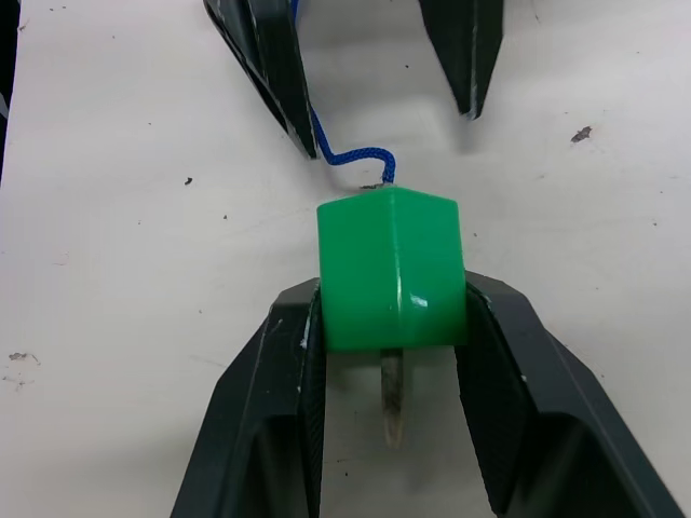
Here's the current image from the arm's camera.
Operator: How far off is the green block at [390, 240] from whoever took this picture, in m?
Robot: The green block at [390, 240] is at a depth of 0.077m.
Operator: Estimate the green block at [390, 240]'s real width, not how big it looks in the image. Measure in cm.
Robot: To grasp the green block at [390, 240], the gripper must open about 2.8cm.
